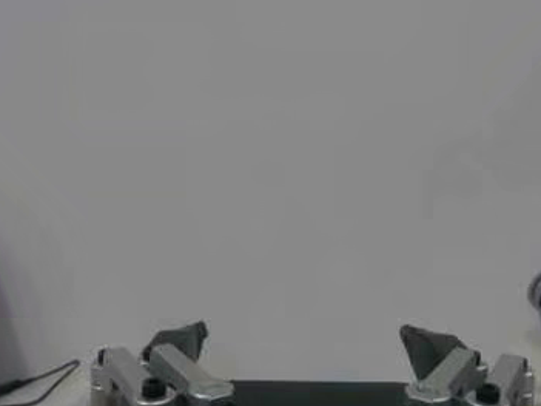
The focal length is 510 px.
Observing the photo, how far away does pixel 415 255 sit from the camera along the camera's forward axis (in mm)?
688

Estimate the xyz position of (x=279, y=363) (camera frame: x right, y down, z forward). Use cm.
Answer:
(1.4, 22.8, 72.1)

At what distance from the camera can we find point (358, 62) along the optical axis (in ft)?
2.268

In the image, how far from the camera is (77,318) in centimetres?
76.6

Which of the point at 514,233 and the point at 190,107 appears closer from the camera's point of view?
the point at 514,233

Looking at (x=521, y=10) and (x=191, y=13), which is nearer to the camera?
(x=521, y=10)

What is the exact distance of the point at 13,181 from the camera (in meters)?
0.775

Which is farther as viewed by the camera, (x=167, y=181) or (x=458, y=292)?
(x=167, y=181)

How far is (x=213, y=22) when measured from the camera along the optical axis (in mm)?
720

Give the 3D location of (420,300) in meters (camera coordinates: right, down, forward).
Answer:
(0.206, 0.133, 0.689)

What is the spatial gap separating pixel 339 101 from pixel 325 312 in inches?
11.56

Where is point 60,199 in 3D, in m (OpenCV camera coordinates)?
(-0.312, -0.005, 0.764)

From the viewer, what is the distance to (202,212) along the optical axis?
0.731 meters

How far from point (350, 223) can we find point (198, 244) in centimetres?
22.0

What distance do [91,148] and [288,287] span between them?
0.353 metres

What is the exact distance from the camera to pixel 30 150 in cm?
76.9

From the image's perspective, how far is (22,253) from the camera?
2.549 ft

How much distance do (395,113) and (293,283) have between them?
27.3 cm

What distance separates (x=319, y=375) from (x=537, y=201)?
38.0 cm

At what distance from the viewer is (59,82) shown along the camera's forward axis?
29.83 inches

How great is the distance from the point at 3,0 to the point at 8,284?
42.5 centimetres
